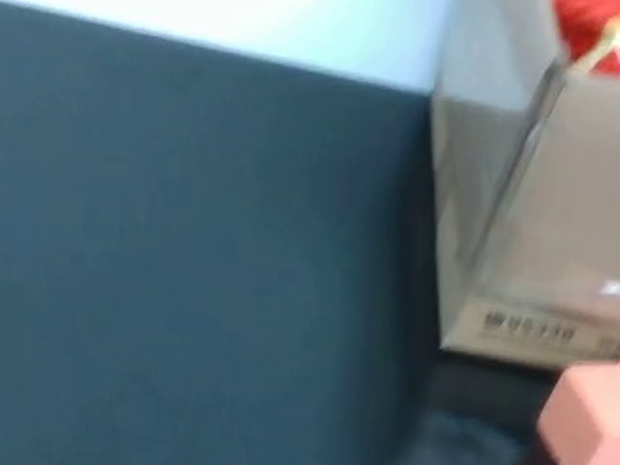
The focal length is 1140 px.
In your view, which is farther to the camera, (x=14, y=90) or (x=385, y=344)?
(x=14, y=90)

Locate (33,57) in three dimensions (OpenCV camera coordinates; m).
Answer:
(-0.141, -0.089, 0.591)

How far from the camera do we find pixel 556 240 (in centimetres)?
44.2

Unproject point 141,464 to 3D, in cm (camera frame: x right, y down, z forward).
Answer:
(-6.1, 8.4, 41.0)

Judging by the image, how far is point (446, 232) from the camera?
1.720 ft

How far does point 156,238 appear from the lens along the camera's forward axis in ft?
1.662

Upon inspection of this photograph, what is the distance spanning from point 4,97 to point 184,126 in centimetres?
8.8

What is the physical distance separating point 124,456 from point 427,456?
11.8 cm

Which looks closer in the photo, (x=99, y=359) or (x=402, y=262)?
(x=99, y=359)

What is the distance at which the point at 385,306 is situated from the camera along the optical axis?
50.6 centimetres

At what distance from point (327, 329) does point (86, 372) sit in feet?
0.346

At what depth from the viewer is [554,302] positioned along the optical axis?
18.27 inches

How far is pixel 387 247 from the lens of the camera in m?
0.538

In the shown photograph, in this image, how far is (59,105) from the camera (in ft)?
1.858

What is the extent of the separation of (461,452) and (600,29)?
181mm

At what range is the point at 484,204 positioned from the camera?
18.02 inches

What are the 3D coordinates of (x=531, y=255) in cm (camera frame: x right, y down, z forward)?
(8.7, 0.9, 44.8)

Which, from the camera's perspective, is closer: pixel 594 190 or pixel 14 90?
pixel 594 190

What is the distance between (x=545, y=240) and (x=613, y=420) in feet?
0.241

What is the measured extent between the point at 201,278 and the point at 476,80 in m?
0.157

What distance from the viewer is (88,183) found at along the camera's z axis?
0.526 m
